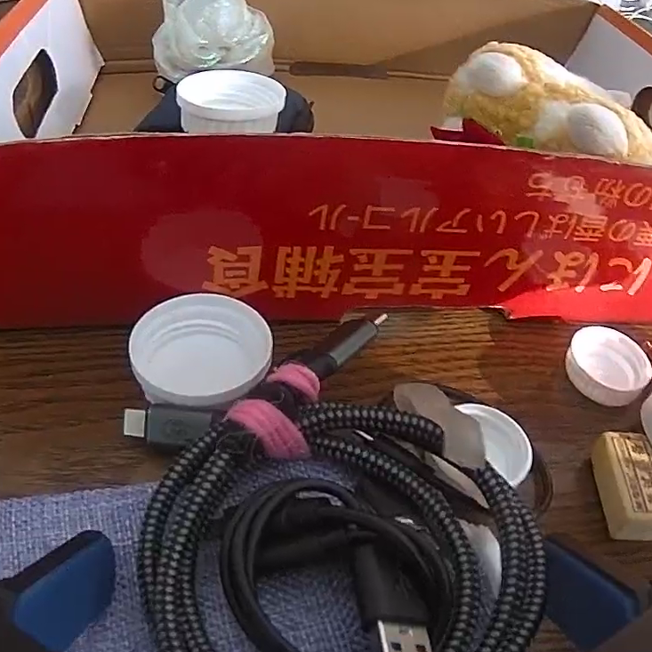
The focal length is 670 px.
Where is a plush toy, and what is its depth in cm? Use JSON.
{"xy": [510, 90], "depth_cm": 24.2}
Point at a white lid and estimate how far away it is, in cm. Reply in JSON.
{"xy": [198, 350], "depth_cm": 18.7}
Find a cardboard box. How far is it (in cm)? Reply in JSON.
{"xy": [55, 214], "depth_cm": 17.1}
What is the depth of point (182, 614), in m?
0.130
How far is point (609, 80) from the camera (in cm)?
34.0
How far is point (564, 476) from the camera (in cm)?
18.8
